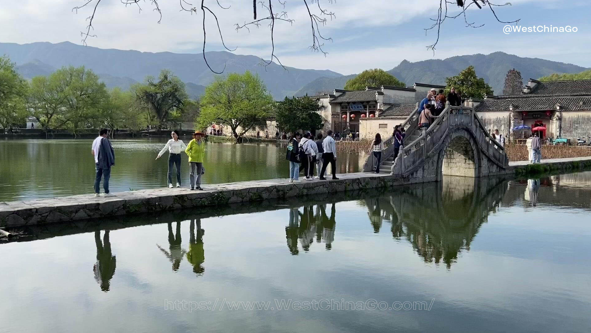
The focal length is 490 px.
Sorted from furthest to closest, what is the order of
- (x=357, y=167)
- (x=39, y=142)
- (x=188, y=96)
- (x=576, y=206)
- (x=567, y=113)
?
1. (x=188, y=96)
2. (x=39, y=142)
3. (x=567, y=113)
4. (x=357, y=167)
5. (x=576, y=206)

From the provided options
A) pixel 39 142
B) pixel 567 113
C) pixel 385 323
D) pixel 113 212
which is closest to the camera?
pixel 385 323

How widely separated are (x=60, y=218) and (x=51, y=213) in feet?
0.82

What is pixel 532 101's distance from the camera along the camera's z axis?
4337 cm

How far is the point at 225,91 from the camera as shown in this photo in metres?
59.6

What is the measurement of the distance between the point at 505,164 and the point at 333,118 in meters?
37.2

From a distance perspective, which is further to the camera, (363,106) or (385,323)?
(363,106)

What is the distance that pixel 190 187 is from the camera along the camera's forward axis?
48.3 ft

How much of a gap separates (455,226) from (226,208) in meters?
6.14

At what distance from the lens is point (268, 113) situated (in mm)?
60561

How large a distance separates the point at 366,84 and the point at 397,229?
210 feet

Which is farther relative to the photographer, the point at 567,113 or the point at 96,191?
the point at 567,113

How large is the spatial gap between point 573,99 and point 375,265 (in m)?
40.4

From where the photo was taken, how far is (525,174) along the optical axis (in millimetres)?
24809

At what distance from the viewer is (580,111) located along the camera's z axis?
4002 cm

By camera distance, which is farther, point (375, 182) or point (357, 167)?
point (357, 167)

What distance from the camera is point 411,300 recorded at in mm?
6996

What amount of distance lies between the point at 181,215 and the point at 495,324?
849 centimetres

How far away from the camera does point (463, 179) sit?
22.0 metres

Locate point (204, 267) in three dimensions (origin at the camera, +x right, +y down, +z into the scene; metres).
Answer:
(-1.57, 1.74, 8.47)

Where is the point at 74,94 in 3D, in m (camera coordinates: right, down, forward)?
(-28.32, -9.22, 62.88)

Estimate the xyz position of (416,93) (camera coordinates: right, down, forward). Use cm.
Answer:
(1502, -901, 6090)

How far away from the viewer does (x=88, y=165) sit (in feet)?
83.5
